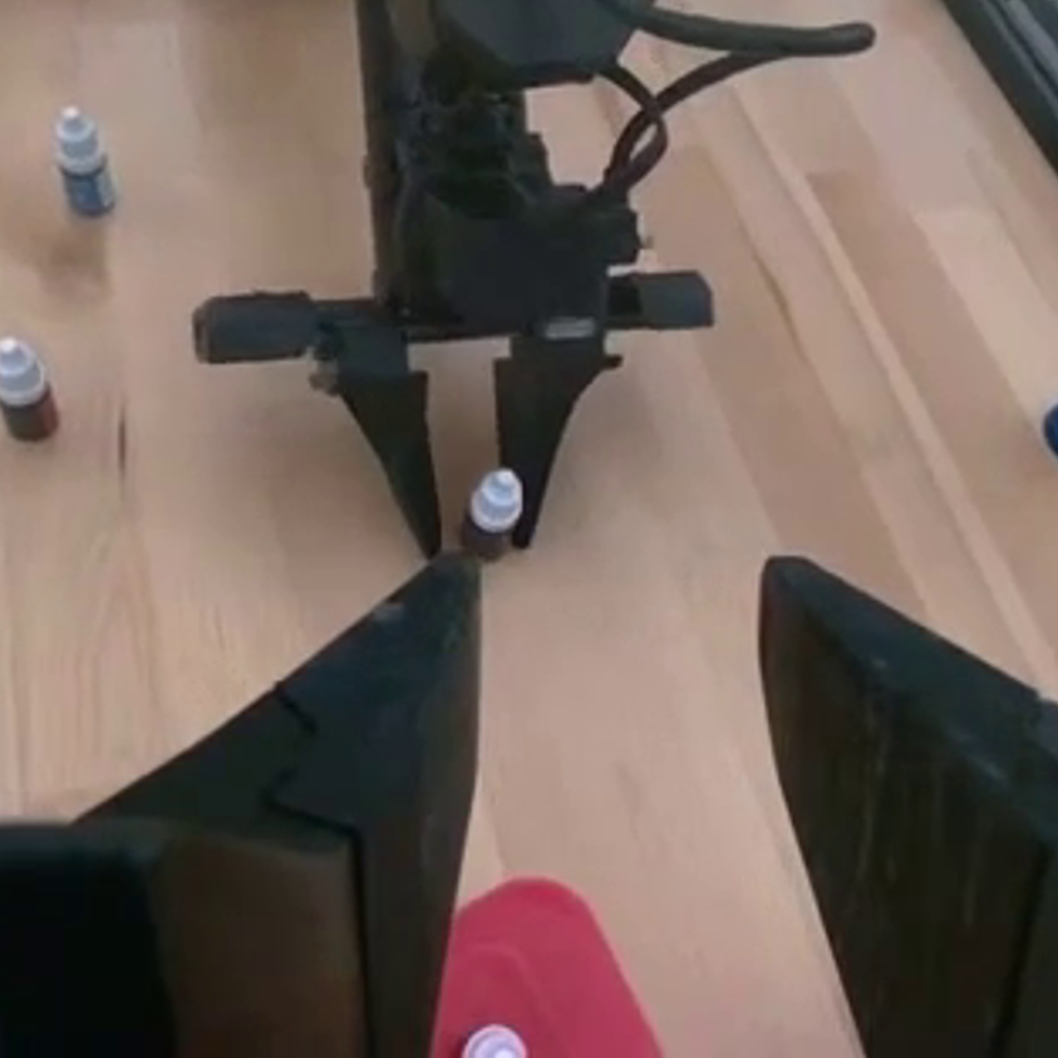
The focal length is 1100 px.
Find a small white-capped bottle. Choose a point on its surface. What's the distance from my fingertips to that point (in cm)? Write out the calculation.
Where the fingertips would meet: pixel (625, 636), depth ≈ 10.9 cm
Small white-capped bottle: pixel (85, 166), depth ≈ 43.5 cm
Ahead = object depth - fingertip depth = 43.5 - 10.9 = 32.6 cm
Right of the fingertips ≈ -18.4 cm
Down from the fingertips ≈ -13.2 cm
Distance = √(ahead² + right² + down²) = √(32.6² + (-18.4)² + (-13.2)²) = 39.7 cm
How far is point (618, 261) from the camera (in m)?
0.35
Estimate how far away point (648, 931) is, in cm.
35.0
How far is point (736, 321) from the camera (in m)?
0.49
